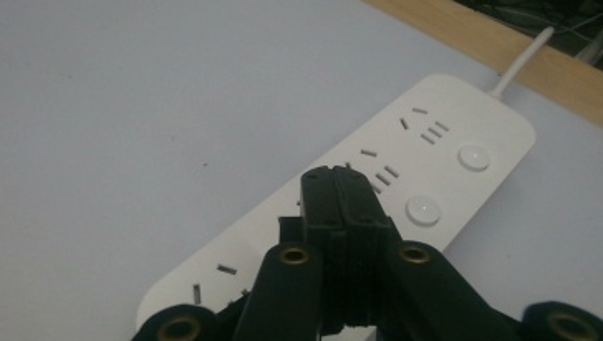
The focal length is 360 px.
[request] From the camera, how far is the button at (x=423, y=211)? A rough figure will do.
[reply] About 15 centimetres.
[request] what depth is pixel (x=53, y=88) at
A rough figure will do.
[reply] About 23 centimetres.
[request] For this photo, is pixel (x=308, y=202) or pixel (x=77, y=194) closer to the camera?
[reply] Pixel (x=308, y=202).
[request] Find the depth of pixel (x=310, y=17). A rough figure will do.
[reply] About 29 centimetres.
[request] Compare the depth of pixel (x=325, y=237) and pixel (x=33, y=196). Which is farther?
[reply] Pixel (x=33, y=196).
[request] Please tell me the depth of pixel (x=592, y=111) as seen from the camera. A rough figure will do.
[reply] About 28 centimetres.
